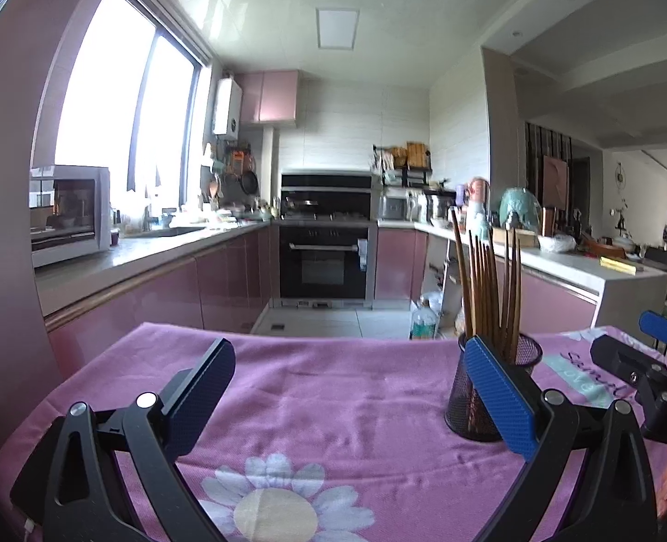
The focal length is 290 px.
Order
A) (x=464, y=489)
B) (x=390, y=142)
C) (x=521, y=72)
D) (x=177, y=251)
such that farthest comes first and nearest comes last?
(x=390, y=142) → (x=521, y=72) → (x=177, y=251) → (x=464, y=489)

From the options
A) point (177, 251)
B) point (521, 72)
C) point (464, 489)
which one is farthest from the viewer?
point (521, 72)

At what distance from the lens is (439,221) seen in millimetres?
1953

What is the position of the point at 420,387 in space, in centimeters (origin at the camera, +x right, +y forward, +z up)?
(10.6, 32.4, -14.6)

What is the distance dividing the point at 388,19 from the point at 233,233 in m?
1.760

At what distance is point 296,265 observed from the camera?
242.1 centimetres

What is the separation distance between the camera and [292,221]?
91.66 inches

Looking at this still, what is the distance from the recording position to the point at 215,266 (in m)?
1.206

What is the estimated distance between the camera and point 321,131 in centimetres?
266.5

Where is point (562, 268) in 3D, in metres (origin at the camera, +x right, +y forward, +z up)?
(0.708, 0.674, -0.001)

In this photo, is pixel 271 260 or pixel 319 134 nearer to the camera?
pixel 271 260

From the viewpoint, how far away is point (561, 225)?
9.557ft

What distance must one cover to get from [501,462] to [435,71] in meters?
2.896

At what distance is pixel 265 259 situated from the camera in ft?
7.489

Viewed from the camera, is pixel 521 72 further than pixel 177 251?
Yes

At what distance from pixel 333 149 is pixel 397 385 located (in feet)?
9.017

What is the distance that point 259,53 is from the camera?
1.892 m

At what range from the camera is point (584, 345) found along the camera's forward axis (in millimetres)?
357

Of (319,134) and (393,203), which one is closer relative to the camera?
(393,203)

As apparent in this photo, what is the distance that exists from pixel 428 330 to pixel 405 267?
0.777m

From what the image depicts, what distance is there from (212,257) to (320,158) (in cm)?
193.9

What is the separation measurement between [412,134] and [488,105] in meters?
1.248

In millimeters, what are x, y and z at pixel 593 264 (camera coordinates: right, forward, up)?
(904, 683, 7)
